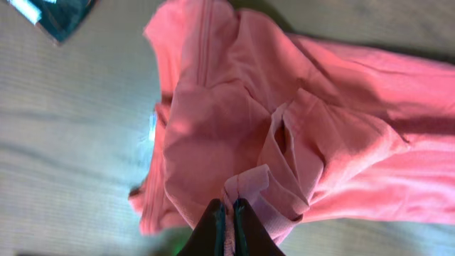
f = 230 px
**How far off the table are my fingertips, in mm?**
177 millimeters.

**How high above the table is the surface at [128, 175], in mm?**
0 millimeters.

